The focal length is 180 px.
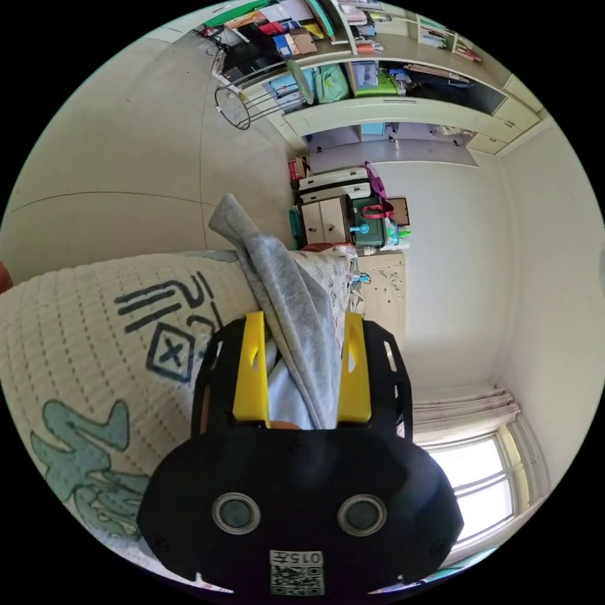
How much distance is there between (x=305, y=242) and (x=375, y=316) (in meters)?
1.29

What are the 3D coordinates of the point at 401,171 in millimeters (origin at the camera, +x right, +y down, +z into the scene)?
(1152, -1651, 1557)

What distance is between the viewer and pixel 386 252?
6.686 feet

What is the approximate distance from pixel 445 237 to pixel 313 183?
1750 millimetres

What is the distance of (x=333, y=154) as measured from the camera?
5.769ft

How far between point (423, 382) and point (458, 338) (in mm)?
846

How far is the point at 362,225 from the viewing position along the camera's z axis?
1.77m

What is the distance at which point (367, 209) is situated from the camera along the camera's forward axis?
1.69 metres

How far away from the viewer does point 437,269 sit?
1867 mm

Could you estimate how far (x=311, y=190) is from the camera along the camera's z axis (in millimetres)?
1713

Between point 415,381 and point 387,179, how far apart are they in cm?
283.2

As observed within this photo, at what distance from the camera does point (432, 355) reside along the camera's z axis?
83.43 inches

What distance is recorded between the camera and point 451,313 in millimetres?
1919

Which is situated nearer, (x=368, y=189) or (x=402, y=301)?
(x=368, y=189)

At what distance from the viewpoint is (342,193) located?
5.292 feet

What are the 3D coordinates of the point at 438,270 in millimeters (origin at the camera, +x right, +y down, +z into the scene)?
(1706, -494, 1865)

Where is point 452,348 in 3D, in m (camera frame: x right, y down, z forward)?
(2.116, 0.570, 1.992)

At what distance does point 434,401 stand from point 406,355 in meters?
0.86

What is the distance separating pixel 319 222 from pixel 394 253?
42.08 inches
